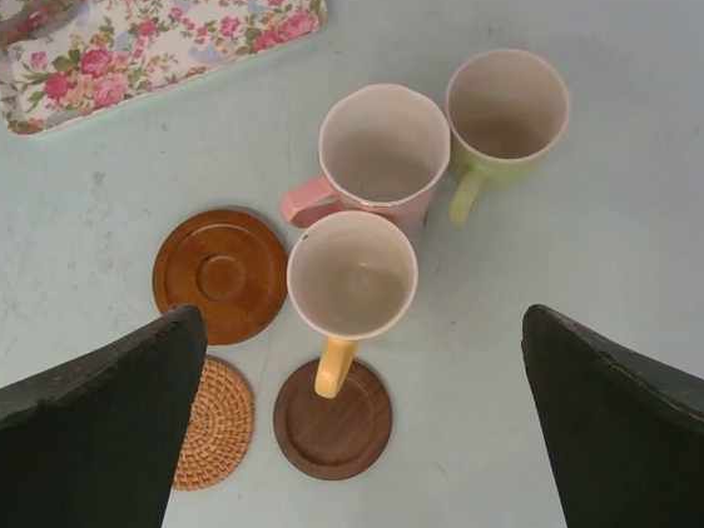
<question>If this image were mirrored left-to-right, would the pink mug near (382, 150) then be to the right or left of the green mug near (507, 104)?</question>
<answer>Right</answer>
<question>To blur out the part of the smooth brown coaster near (222, 274) for privacy, which half of the image should I blur, left or right?</question>
<answer>Left</answer>
<question>Seen from in front of a backlit sign showing this photo, does the yellow mug near (350, 274) appear to the right or left of the green mug near (507, 104)?</question>
<answer>Left</answer>
